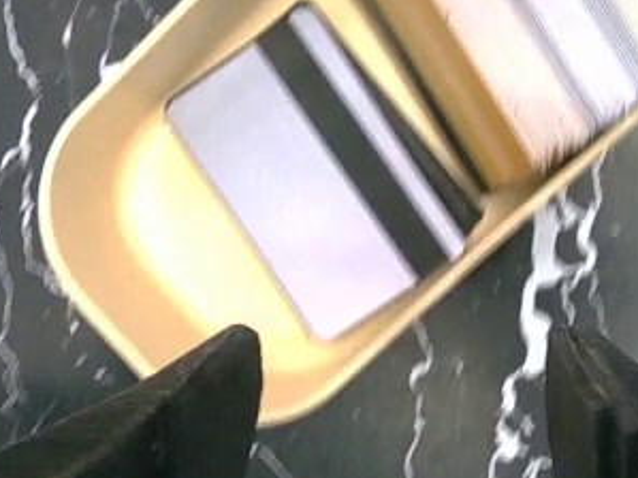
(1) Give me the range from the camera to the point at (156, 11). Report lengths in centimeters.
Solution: 27.2 centimeters
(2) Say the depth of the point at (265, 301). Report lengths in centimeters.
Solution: 26.9 centimeters
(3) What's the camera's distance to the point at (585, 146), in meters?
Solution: 0.200 meters
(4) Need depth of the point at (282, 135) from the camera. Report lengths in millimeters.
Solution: 254 millimeters
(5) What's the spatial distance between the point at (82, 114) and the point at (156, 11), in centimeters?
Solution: 5.4 centimeters
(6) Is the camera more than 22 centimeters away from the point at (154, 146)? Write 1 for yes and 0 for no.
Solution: 1
